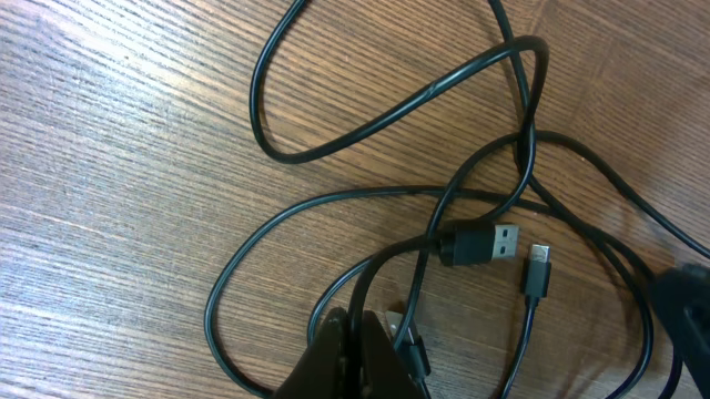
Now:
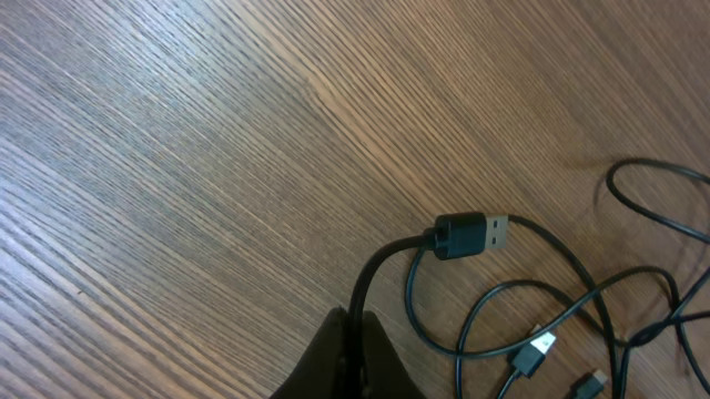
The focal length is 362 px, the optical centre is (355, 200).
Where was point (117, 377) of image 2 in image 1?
out of view
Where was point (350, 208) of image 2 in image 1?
[177, 168]
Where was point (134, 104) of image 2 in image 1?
out of view
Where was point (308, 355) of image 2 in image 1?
on the gripper
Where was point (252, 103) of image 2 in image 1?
out of view
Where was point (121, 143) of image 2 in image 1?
out of view
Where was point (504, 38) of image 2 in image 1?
out of view
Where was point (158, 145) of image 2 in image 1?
out of view
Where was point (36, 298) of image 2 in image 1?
out of view
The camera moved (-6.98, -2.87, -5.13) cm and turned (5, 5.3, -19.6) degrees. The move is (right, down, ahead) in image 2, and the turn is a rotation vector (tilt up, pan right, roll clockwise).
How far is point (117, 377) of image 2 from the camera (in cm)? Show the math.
Match in image 1: out of view, so can't triangulate
Estimated depth ≈ 16.7 cm
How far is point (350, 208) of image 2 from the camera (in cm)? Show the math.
Match in image 1: (177, 168)
Lens distortion: small
With the camera's turn undone = (177, 168) rotated by (-5, -5.3, 19.6) degrees = (153, 132)
Disparity in x = 153 - 350 = -197 px
Pixels from centre = 153 - 355 = -202 px
Depth = (focal length · move right - pixels from centre · move ahead) / disparity = (362 · (-6.98) - (-202) · (-5.13)) / (-197) = (-2526.76 - 1036.26) / (-197) = -3563.02 / (-197) = 18.1 cm
